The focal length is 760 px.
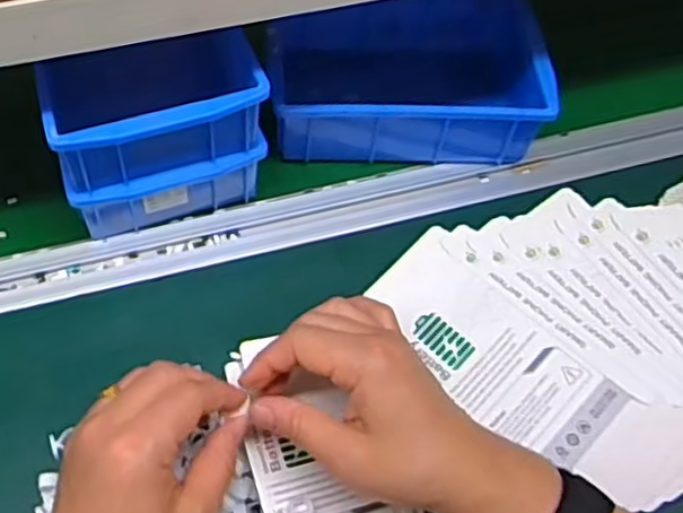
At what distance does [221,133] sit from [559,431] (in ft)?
0.86

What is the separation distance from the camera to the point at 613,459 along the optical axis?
46.5 centimetres

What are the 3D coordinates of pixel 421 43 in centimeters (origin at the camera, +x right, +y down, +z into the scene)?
(6.3, -17.5, 61.8)

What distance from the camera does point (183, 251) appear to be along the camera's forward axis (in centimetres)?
52.1

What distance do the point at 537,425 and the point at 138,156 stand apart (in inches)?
11.11

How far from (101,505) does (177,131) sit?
208 millimetres

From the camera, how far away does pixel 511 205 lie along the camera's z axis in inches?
21.21

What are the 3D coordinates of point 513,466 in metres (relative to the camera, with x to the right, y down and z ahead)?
(0.079, 0.097, 0.391)

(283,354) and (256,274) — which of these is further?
(256,274)

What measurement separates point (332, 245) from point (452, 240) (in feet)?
0.26

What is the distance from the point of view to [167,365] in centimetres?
37.9

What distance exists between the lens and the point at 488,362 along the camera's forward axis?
489mm

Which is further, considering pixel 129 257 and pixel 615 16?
pixel 615 16

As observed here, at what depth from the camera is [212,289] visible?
0.51 m

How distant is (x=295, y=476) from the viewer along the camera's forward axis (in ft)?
1.40

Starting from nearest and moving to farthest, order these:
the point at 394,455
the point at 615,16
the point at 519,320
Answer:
the point at 394,455 < the point at 519,320 < the point at 615,16

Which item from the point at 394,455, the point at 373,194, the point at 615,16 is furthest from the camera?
the point at 615,16

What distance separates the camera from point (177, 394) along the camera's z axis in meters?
0.36

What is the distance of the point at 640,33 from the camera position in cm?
103.4

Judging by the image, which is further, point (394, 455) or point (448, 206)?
point (448, 206)

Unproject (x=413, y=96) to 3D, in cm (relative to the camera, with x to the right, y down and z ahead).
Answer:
(5.5, -12.8, 60.3)

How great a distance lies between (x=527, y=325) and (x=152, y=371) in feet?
0.78

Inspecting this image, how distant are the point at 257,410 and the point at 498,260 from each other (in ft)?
0.65
